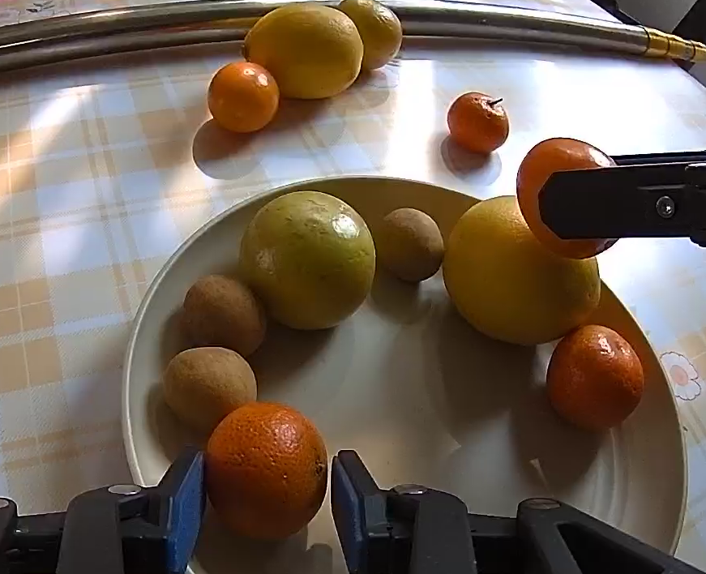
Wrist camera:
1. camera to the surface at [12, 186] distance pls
About 9.6 inches from the camera.
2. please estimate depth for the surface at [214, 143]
About 11.5 inches.
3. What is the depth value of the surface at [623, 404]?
Its depth is about 7.8 inches.
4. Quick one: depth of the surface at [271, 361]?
It's about 8.2 inches away.
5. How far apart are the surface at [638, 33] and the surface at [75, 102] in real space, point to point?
~20.1 inches
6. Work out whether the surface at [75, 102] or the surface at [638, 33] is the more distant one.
The surface at [638, 33] is the more distant one.
